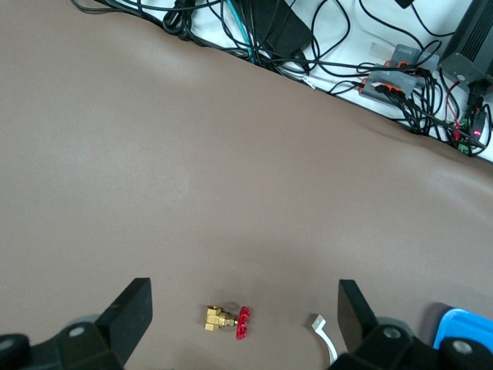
Input: Tell me the sideways offset of the red valve located at (244, 314) relative to the end effector.
Output: The horizontal offset in the image from the tool tip to the red valve located at (244, 314) is 24 mm left.
Input: I want to know how far the red valve located at (244, 314) is from the camera.
Output: Measured from the camera, the red valve located at (244, 314) is 521 mm away.
